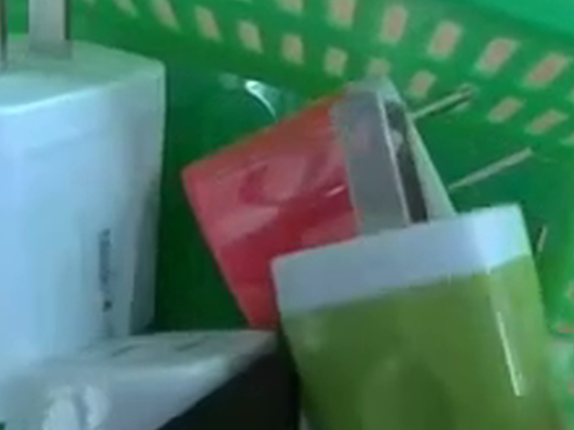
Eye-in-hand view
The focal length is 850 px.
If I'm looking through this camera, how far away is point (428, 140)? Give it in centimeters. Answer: 15.2
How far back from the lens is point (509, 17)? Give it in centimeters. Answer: 10.0
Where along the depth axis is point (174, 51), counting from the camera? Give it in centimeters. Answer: 15.4
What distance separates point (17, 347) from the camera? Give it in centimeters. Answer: 12.6
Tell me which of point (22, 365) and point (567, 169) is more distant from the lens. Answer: point (567, 169)
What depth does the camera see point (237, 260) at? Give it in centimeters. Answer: 12.8
